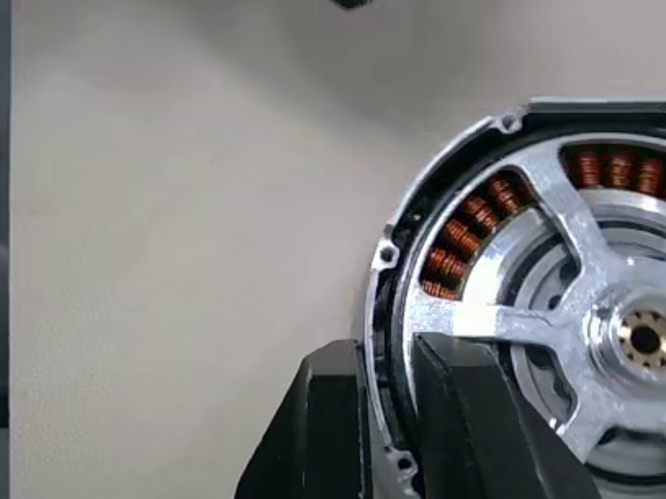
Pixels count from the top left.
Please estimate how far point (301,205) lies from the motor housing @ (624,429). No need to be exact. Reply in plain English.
0.08 meters
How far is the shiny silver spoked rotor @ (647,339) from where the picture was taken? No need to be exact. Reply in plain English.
0.11 meters, roughly.
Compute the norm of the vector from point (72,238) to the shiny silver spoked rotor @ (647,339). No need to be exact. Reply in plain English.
About 0.11 meters.
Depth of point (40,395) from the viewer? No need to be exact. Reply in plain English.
It's 0.12 meters away.
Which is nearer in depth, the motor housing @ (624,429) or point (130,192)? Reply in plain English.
The motor housing @ (624,429) is in front.
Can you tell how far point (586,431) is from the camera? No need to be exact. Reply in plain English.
0.11 meters or so.
